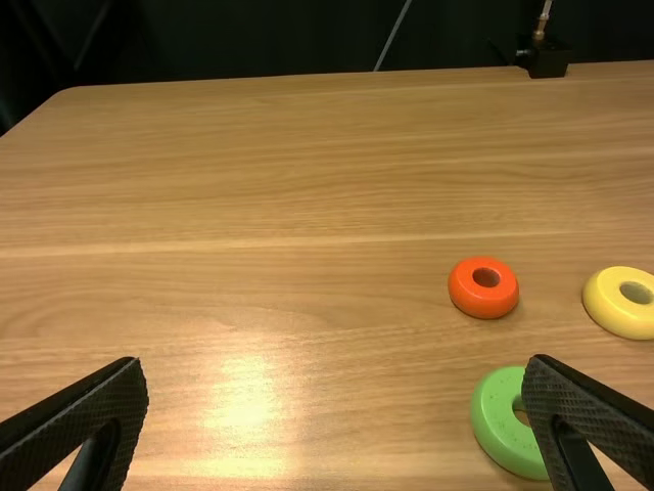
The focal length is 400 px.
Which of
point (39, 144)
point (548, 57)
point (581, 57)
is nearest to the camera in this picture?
point (39, 144)

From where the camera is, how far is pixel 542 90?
0.50 metres

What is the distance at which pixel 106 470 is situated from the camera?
0.224 ft

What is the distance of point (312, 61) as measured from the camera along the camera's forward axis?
0.62m

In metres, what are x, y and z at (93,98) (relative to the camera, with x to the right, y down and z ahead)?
(-0.326, -0.199, 0.544)

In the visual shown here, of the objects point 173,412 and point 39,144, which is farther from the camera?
point 39,144

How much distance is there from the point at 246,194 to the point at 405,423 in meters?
0.24

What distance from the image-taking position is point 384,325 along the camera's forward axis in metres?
0.25

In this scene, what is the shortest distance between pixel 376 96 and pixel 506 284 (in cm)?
34.0

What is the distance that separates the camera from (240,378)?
9.04 inches

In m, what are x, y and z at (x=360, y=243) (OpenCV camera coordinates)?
(0.023, 0.000, 0.308)

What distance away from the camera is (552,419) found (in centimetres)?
7.1

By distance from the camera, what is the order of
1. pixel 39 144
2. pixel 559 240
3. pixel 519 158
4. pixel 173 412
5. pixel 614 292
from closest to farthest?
pixel 173 412
pixel 614 292
pixel 559 240
pixel 519 158
pixel 39 144

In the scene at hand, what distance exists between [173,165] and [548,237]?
352mm

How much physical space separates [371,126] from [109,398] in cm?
42.0

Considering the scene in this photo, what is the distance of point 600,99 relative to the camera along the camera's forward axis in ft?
1.57

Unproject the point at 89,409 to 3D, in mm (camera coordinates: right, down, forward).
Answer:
(-41, 28, 67)

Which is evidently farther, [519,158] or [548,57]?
[548,57]

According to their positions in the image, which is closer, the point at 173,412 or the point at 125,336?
the point at 173,412

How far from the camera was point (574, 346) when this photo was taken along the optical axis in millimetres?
235

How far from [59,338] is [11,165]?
0.28 m

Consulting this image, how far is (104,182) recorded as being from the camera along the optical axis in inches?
15.30

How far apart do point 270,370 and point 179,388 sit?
0.171 feet
